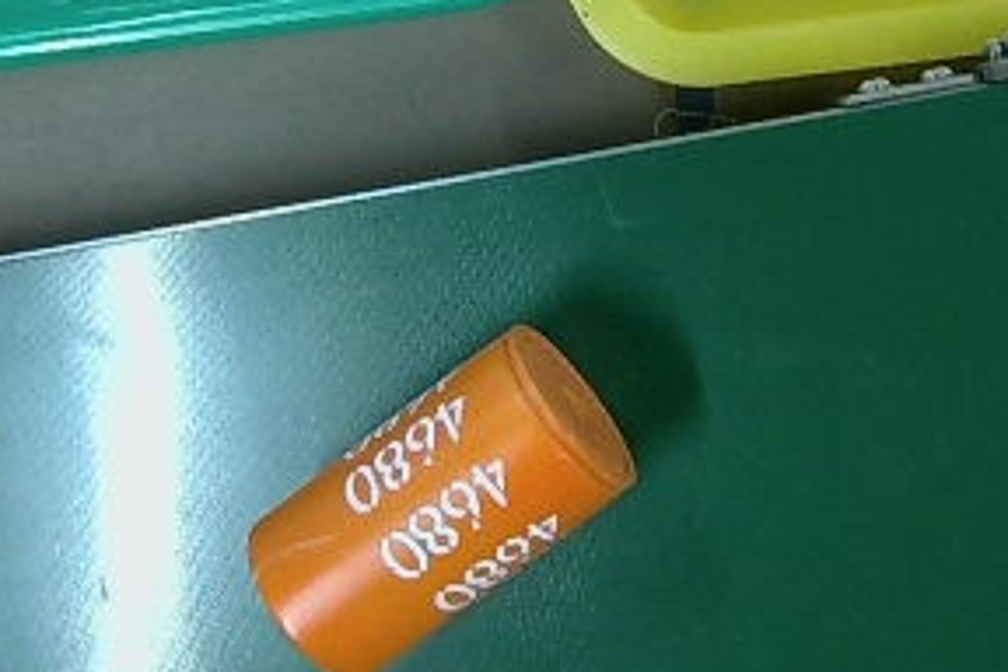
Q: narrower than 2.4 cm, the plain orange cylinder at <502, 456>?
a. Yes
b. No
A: b
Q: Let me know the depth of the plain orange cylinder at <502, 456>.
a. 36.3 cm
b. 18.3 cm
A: a
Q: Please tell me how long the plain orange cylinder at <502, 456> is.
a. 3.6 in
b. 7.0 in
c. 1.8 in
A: a
